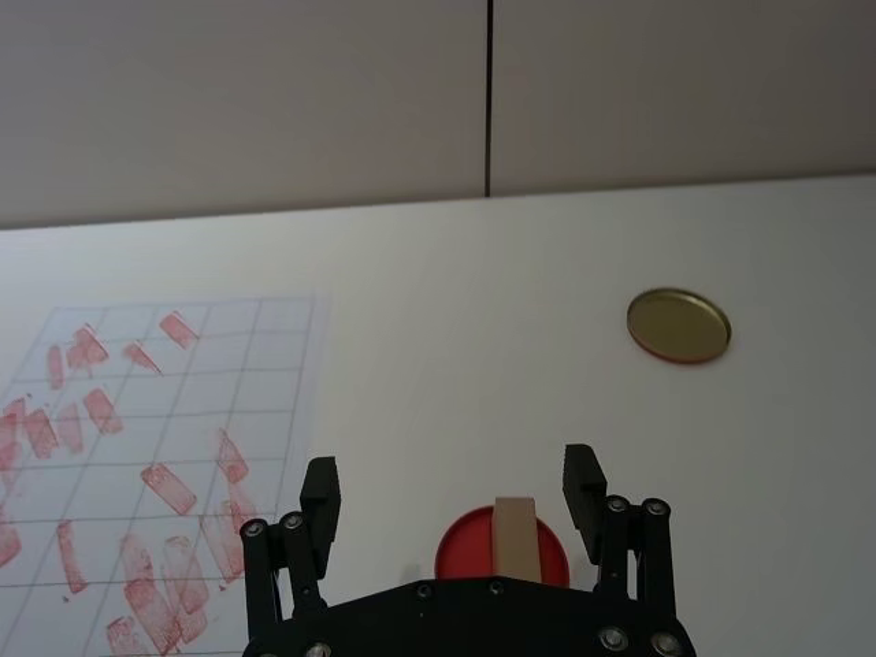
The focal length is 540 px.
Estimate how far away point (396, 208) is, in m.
0.457
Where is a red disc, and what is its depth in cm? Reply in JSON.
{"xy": [463, 555], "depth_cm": 26.9}
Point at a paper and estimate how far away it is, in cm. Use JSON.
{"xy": [153, 420], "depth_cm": 33.3}
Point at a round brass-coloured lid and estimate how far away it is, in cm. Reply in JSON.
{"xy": [676, 325], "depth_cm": 36.6}
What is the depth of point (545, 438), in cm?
31.7
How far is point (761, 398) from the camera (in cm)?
32.9
